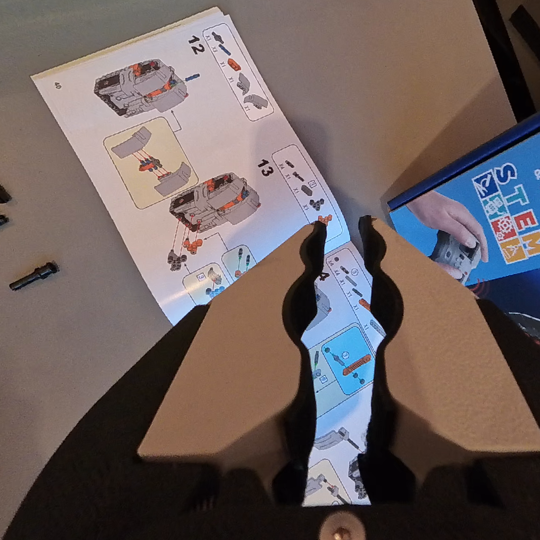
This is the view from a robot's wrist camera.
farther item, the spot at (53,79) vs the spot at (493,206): spot at (53,79)
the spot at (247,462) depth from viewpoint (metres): 0.069
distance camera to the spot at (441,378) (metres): 0.071
